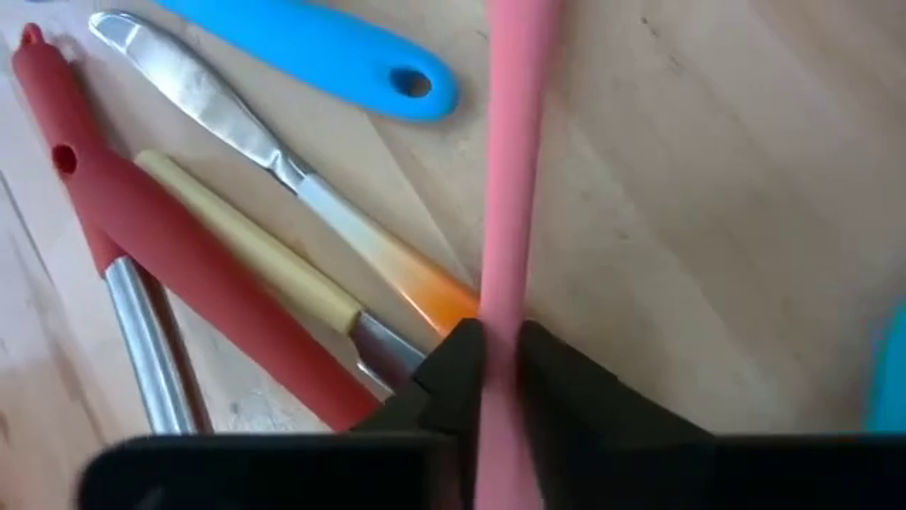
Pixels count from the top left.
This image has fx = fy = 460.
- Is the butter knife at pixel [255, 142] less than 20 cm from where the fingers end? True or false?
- True
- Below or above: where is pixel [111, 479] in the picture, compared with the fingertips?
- Below
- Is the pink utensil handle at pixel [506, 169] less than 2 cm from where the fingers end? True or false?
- False
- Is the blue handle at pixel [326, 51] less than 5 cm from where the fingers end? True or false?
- False
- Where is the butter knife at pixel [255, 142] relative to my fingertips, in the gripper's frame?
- 7.9 cm left; 4.0 cm up; 6.3 cm forward
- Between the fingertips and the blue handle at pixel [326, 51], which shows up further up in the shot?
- The blue handle at pixel [326, 51]
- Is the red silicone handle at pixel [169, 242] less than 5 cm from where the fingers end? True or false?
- False
